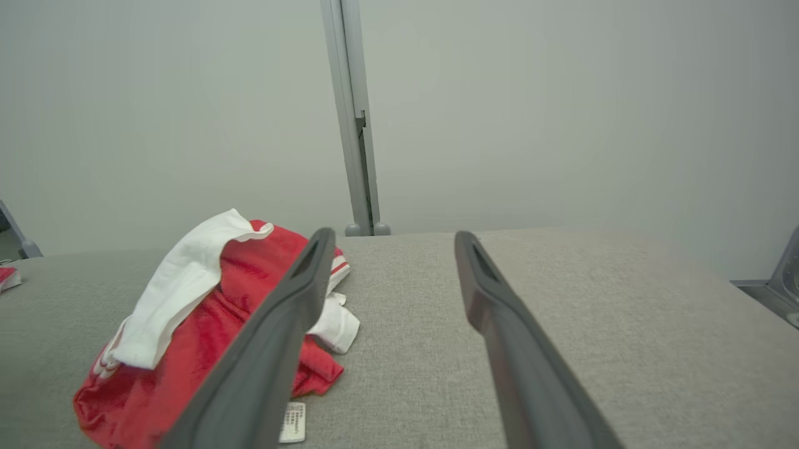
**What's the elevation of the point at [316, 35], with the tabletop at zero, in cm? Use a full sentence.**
Relative to the tabletop, the height of the point at [316, 35] is 28.3 centimetres.

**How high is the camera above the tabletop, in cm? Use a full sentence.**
The lens's height over the tabletop is 19.5 centimetres.

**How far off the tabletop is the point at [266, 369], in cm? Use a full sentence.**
Measured up from the tabletop, the point at [266, 369] is at 14.6 centimetres.

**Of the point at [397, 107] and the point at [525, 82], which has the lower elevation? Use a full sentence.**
Of the point at [397, 107] and the point at [525, 82], the point at [397, 107] is lower.

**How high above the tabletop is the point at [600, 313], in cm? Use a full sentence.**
Relative to the tabletop, the height of the point at [600, 313] is 0.0 centimetres.

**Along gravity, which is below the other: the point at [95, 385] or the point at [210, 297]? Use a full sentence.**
The one that's lower is the point at [95, 385].

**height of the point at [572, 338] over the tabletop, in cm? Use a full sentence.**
Relative to the tabletop, the height of the point at [572, 338] is 0.0 centimetres.

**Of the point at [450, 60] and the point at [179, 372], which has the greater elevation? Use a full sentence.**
Of the point at [450, 60] and the point at [179, 372], the point at [450, 60] is higher.

